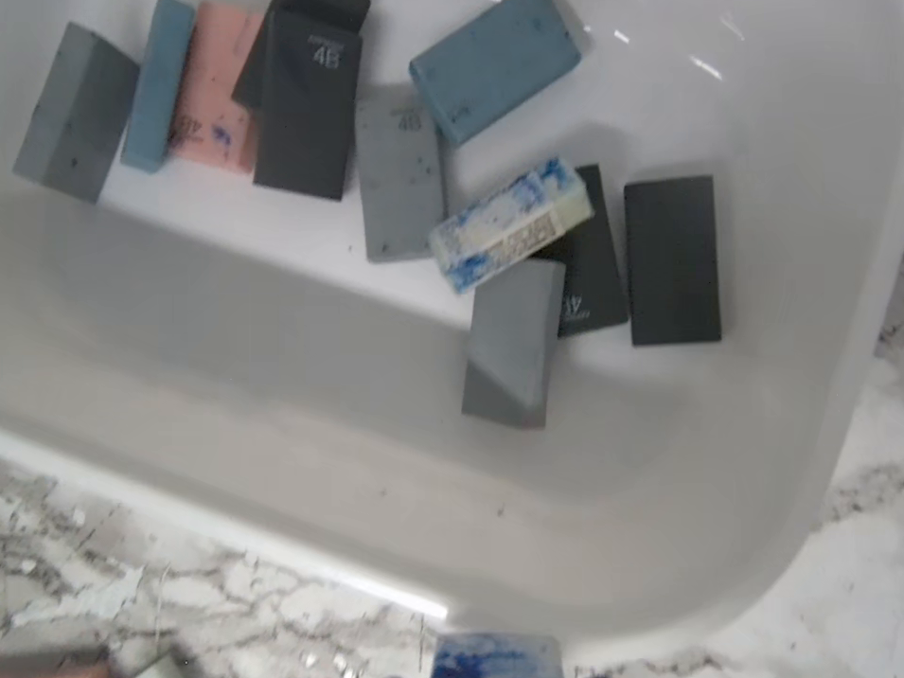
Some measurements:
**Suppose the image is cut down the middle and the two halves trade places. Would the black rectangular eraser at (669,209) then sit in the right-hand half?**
no

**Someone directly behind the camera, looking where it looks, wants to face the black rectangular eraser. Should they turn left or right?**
right

